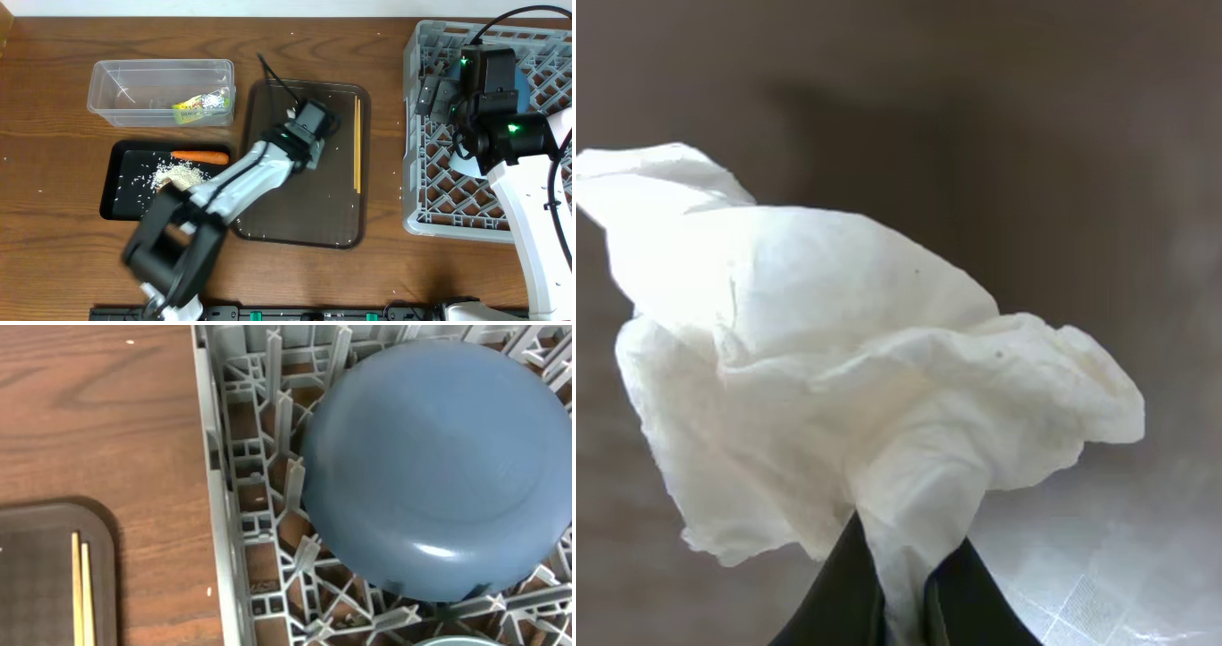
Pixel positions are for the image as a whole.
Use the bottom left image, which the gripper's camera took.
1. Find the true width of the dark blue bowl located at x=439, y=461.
Best guess: 18.1cm.
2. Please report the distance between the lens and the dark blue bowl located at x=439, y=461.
About 27.9cm from the camera.
